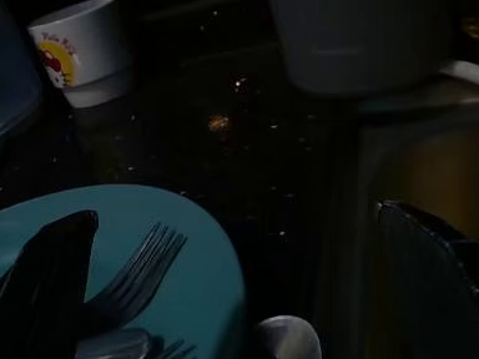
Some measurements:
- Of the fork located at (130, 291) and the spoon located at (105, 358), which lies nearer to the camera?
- The spoon
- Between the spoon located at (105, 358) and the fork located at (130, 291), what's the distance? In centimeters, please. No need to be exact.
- Around 4 cm
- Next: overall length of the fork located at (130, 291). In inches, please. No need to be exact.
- Around 2 in
